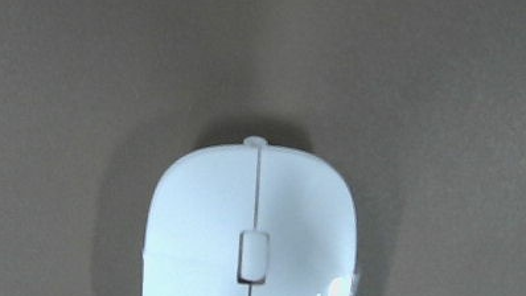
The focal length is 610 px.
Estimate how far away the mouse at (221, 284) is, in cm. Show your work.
Physical size ≈ 5.0 cm
Edges: (143, 284), (354, 284)
Apparent size = 354 − 143 = 211 px
Distance = focal length × physical size ÷ apparent size = 610 × 5.0 ÷ 211 = 14.5 cm
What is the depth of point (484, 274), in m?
0.176
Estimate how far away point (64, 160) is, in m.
0.150
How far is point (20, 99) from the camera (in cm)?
14.1
